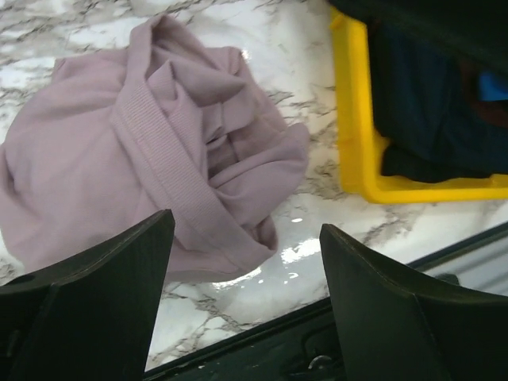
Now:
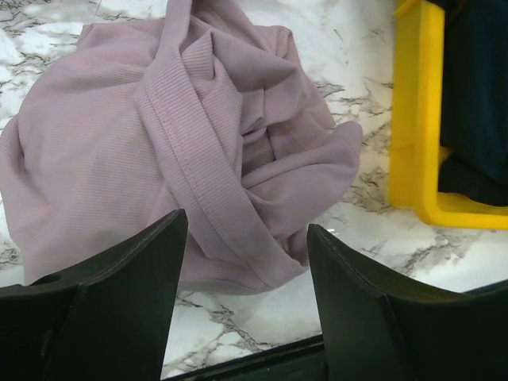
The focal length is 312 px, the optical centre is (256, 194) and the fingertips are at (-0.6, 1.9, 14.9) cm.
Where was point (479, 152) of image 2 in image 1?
[410, 139]
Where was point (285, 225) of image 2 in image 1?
[250, 215]
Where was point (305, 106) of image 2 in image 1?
[259, 114]
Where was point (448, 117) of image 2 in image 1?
[381, 111]
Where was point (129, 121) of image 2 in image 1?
[108, 140]
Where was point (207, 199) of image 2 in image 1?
[181, 199]
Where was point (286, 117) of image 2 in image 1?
[242, 124]
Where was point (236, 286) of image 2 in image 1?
[214, 273]
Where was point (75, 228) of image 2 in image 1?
[68, 236]
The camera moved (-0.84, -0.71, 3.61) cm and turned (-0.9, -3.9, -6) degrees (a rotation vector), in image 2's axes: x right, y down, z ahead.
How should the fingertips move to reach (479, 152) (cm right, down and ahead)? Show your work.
Same point in image 1: (410, 139)
Lens distortion: small
With the camera's turn undone = (410, 139) rotated by (0.9, 3.9, 6) degrees = (443, 150)
Shift in x = 443 - 479 = -36 px
Pixels from centre = 443 - 256 = 187 px
Depth = (focal length · move right - pixels from centre · move ahead) / shift = (312 · (-0.84) - 187 · 3.61) / (-36) = (-262.08 - 675.07) / (-36) = -937.15 / (-36) = 26.0 cm
Right of the camera ≈ 18.9 cm
Down from the camera ≈ -3.5 cm
From the fingertips = (right, down, depth) - fingertips = (18.9, -3.5, 26.0) - (-0.6, 1.9, 14.9) = (19.5, -5.4, 11.1) cm
Would closing now pinch that exact spot? no
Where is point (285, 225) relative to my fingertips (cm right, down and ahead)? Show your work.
Same point in image 1: (250, 215)
Lens distortion: small
With the camera's turn undone = (250, 215) rotated by (0.9, 3.9, 6) degrees = (269, 210)
Shift in x = 269 - 285 = -16 px
Pixels from centre = 269 - 256 = 13 px
Depth = (focal length · move right - pixels from centre · move ahead) / shift = (312 · (-0.84) - 13 · 3.61) / (-16) = (-262.08 - 46.93) / (-16) = -309.01 / (-16) = 19.3 cm
Right of the camera = (x - centre x) · depth / focal length = (285 - 256) · 19.3 / 312 = 1.8 cm
Down from the camera = (y - centre y) · depth / focal length = (225 - 194) · 19.3 / 312 = 1.9 cm
From the fingertips = (right, down, depth) - fingertips = (1.8, 1.9, 19.3) - (-0.6, 1.9, 14.9) = (2.4, 0.0, 4.4) cm
Would closing now pinch that exact spot? no
